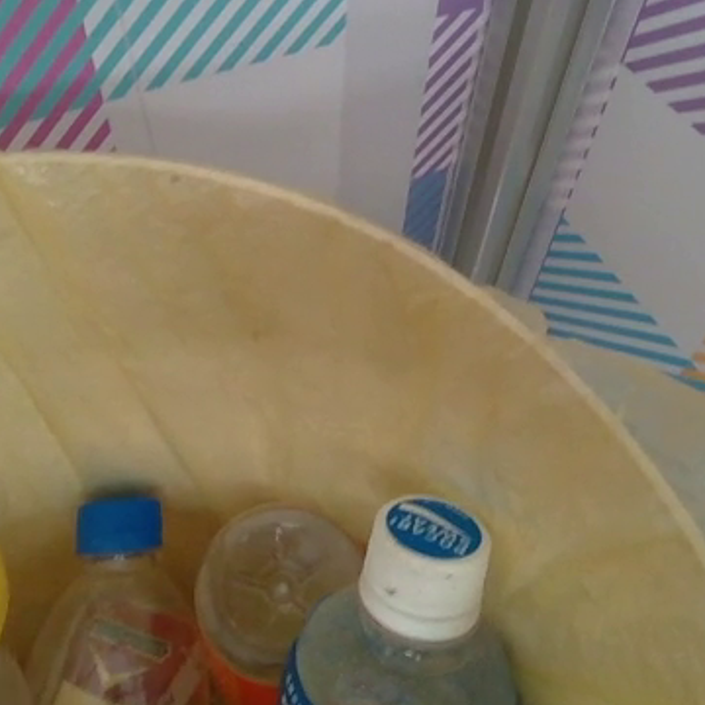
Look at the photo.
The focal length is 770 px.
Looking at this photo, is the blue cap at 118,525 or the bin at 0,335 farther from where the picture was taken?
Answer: The blue cap
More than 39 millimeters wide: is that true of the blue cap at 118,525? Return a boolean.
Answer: False
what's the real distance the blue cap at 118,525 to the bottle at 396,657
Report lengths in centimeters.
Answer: Around 12.8 centimeters
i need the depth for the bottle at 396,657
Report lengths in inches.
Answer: Around 7.4 inches
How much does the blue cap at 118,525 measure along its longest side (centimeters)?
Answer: Around 2.9 centimeters
